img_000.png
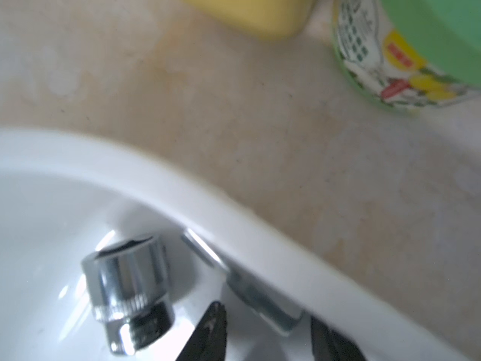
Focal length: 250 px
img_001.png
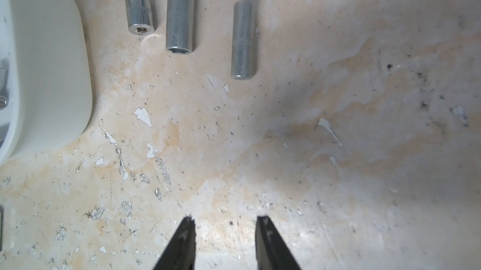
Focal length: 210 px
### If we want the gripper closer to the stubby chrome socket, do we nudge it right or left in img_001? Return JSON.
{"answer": "left"}

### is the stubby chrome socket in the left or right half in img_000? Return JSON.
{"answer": "left"}

